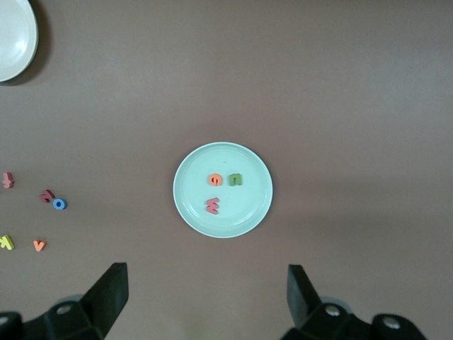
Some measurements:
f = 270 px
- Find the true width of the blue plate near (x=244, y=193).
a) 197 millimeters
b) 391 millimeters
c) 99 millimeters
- a)
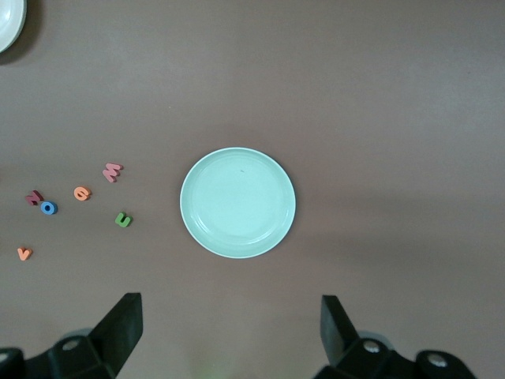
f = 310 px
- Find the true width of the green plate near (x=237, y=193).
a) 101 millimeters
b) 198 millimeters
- b)
